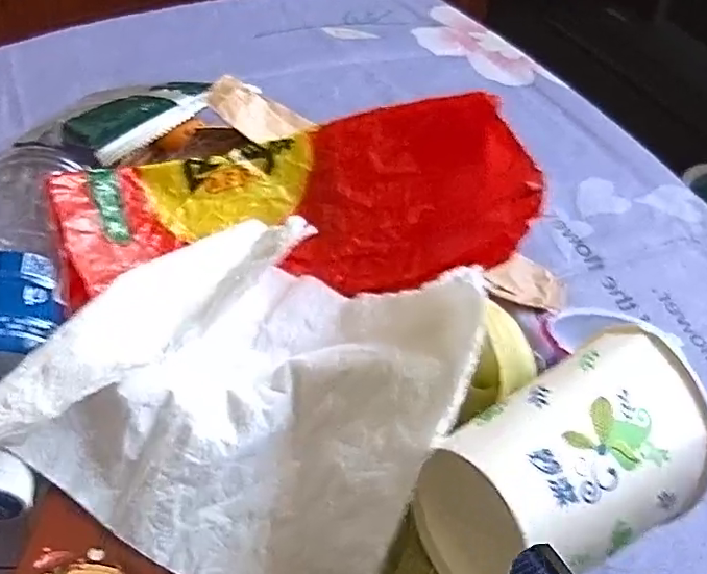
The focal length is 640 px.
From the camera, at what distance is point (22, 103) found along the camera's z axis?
0.400m

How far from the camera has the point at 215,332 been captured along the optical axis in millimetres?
209

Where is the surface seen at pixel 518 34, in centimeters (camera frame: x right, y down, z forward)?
(32.4, -47.9, 112.3)

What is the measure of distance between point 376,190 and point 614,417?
13.7 centimetres

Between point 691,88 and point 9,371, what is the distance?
934 mm

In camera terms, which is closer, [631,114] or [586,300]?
[586,300]

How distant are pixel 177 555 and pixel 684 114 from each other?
0.931 m

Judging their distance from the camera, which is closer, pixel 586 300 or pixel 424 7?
pixel 586 300

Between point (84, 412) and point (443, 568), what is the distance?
0.121 metres

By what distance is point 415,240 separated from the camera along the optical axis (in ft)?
0.841

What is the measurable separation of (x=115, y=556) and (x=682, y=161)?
37.34 inches

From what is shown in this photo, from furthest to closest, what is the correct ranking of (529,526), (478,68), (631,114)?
(631,114) → (478,68) → (529,526)

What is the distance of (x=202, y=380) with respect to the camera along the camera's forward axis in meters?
0.202

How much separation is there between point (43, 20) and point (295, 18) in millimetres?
1023

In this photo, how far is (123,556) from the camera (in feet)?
0.577

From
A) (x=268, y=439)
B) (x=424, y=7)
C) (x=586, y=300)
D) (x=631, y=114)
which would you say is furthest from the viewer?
(x=631, y=114)

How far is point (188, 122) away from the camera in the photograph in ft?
1.053

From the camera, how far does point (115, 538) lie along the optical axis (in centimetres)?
18.0

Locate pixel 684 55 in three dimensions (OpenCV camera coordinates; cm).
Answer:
(49.0, -34.6, 80.4)

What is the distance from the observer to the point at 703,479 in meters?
0.173

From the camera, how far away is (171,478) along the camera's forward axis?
0.185 meters

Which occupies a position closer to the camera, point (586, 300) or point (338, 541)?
point (338, 541)

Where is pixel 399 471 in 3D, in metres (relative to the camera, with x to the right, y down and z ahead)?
(0.014, 0.051, 0.174)
